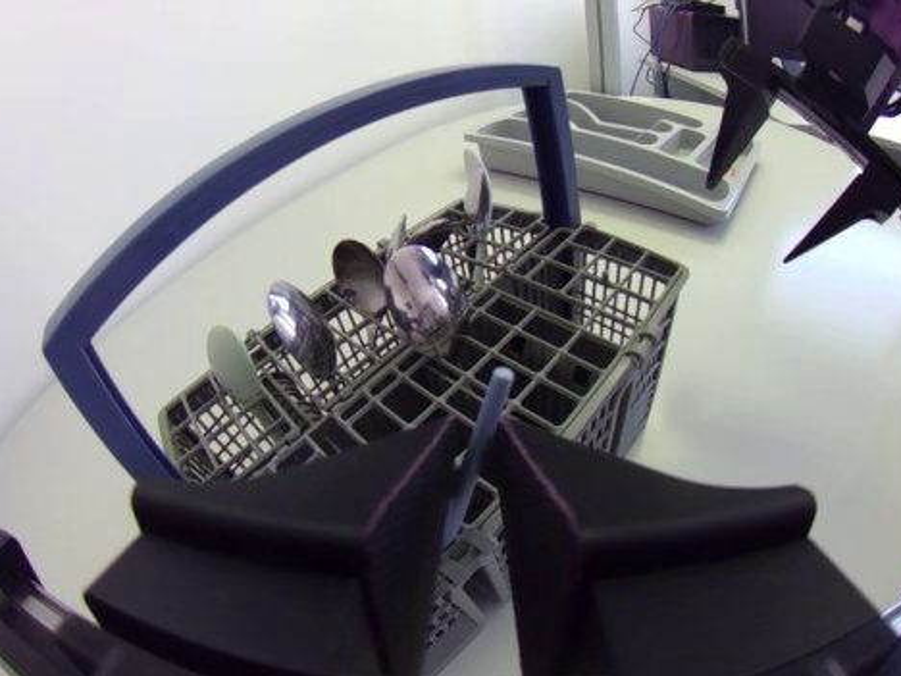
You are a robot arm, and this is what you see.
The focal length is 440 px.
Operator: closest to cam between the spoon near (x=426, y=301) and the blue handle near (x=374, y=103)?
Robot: the blue handle
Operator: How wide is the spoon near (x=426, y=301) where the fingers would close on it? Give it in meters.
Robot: 0.027m
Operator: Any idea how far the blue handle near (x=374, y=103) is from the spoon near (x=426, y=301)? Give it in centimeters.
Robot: 7.1cm
